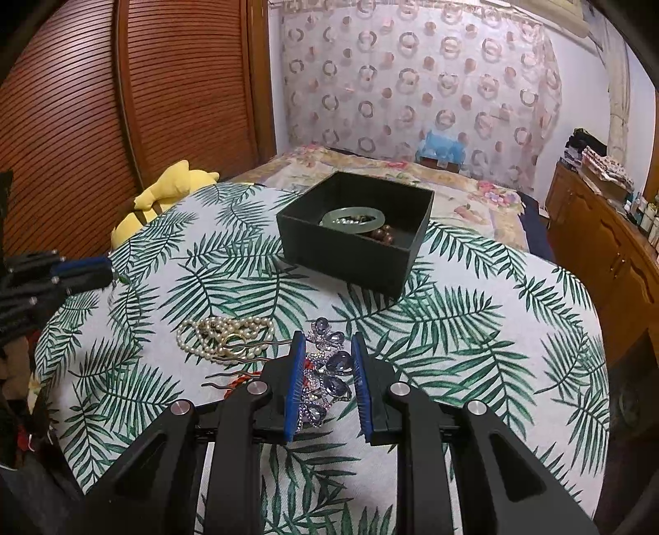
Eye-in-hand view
- Of the two, the point at (149,356) and the point at (239,217), which one is farther back?
- The point at (239,217)
- What's the depth to the point at (223,363)?
- 184 millimeters
- Camera-to-point at (413,224) range?
- 291 millimeters
- Quick one: depth of the point at (169,304)?
- 230 millimeters
- Has the point at (124,194) got more than 2000 millimeters of space between it and the camera?
- Nope
